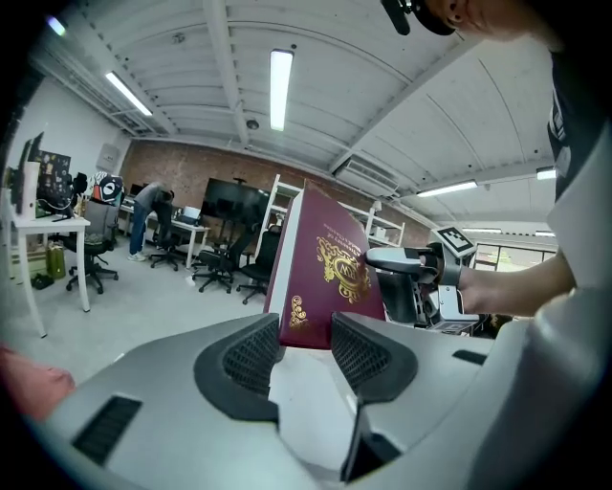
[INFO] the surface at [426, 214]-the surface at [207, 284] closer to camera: The surface at [207, 284].
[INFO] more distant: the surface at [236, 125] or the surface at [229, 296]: The surface at [236, 125].
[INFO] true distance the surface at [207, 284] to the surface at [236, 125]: 2.89 meters.
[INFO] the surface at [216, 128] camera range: 2.57 meters.
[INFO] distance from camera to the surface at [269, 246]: 2.41 meters.
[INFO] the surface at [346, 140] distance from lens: 2.31 meters.
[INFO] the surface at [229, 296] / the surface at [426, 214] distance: 5.94 meters.
